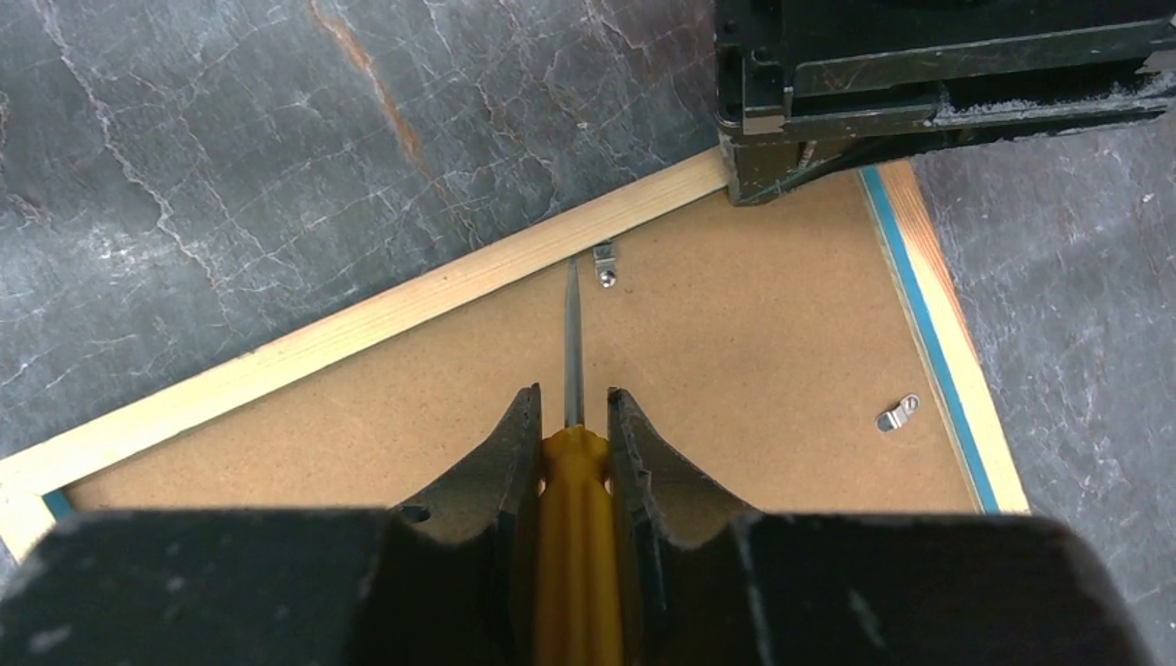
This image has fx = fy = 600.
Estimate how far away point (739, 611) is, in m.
0.034
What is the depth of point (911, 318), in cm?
25.0
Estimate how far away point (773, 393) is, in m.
0.239
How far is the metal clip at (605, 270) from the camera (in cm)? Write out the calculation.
Real span ≈ 1.7 cm
Edges: (602, 242), (608, 288)
Span in pixels = √((608 − 602)² + (288 − 242)²) = 46 px
Depth = focal length × real span ÷ span in pixels = 600 × 1.7 ÷ 46 = 22.2 cm
